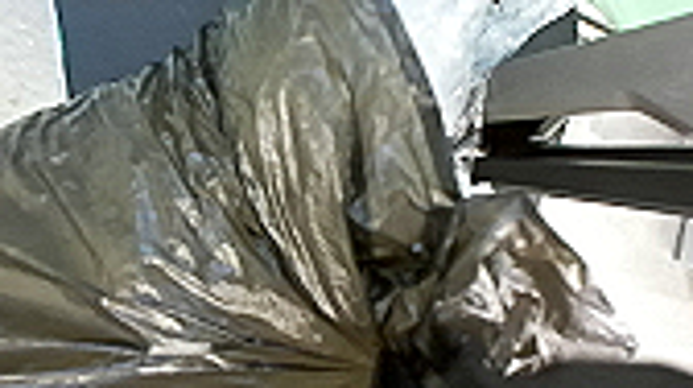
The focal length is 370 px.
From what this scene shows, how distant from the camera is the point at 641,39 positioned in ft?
0.630

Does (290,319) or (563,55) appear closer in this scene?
(290,319)

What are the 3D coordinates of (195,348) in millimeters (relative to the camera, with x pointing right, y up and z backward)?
(-51, -53, -128)

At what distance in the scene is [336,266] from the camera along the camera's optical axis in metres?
0.123

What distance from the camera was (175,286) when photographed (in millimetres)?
128

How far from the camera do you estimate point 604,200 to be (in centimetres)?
22.6

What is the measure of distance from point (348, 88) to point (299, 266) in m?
0.061

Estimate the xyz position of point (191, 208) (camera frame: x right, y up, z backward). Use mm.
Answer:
(-55, -5, -133)

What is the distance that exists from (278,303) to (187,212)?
0.046 metres

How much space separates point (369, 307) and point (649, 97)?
18.2cm

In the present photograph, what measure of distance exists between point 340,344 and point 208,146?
0.275 feet

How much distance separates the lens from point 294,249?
0.408 feet

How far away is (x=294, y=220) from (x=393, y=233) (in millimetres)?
32

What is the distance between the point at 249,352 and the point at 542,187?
8.23 inches

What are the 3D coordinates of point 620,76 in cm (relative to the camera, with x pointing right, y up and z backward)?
(14.7, 6.3, -20.1)

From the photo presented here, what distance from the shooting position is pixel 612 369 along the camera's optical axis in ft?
0.215

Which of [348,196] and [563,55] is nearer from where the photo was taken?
[348,196]

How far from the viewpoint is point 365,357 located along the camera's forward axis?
12.0 centimetres

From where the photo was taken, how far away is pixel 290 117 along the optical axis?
0.393 ft

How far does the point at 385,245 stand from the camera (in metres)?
0.121

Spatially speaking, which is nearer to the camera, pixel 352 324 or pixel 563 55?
pixel 352 324
